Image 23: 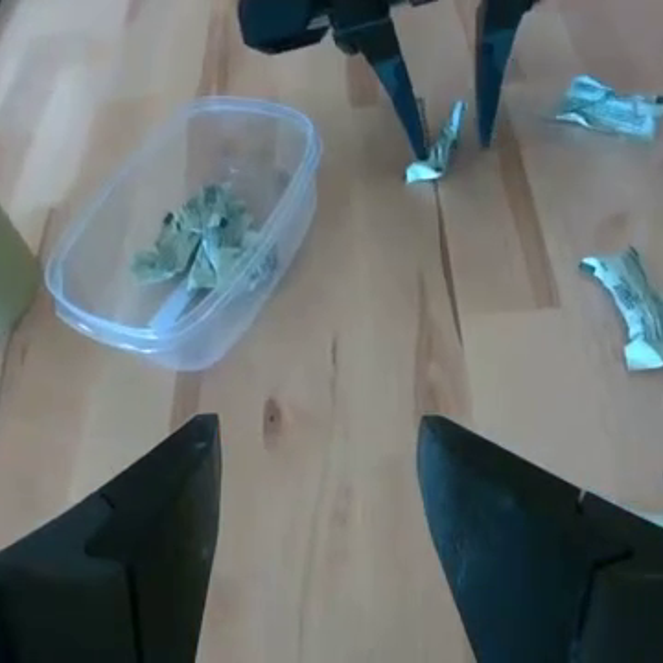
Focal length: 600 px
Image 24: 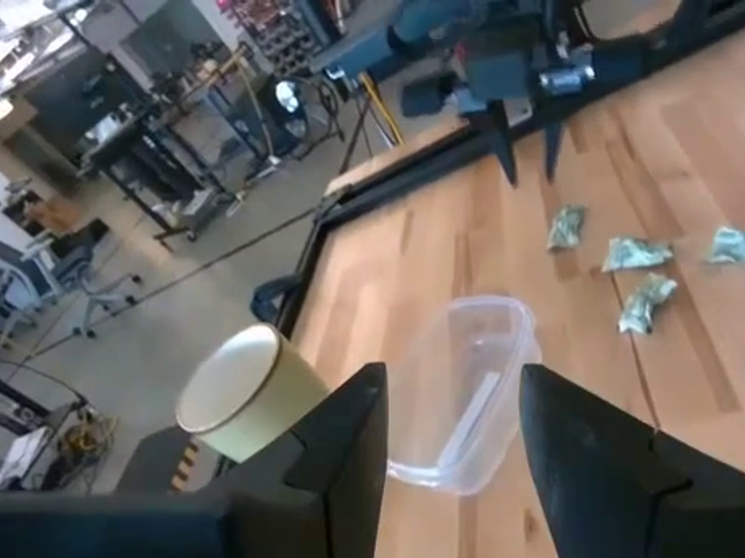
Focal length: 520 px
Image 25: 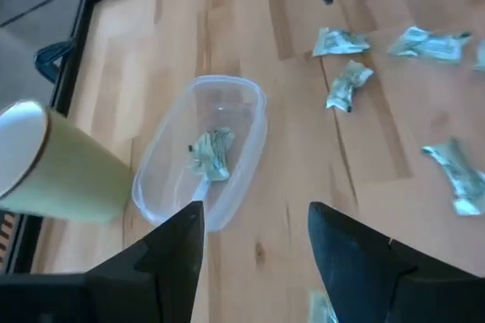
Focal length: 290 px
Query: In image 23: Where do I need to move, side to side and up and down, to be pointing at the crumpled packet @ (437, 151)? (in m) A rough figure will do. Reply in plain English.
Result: Jog 0.08m to the right and 0.04m up.
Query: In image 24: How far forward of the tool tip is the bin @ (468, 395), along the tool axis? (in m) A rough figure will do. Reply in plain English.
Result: Estimated 0.25m.
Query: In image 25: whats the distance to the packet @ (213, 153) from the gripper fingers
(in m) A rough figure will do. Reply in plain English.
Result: It measures 0.17m.
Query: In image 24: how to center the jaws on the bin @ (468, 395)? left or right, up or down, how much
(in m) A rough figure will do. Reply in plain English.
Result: Roughly 0.03m to the right and 0.15m down.
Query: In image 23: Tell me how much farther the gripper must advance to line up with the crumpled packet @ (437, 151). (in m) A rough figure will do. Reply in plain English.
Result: About 0.23m along the axis.
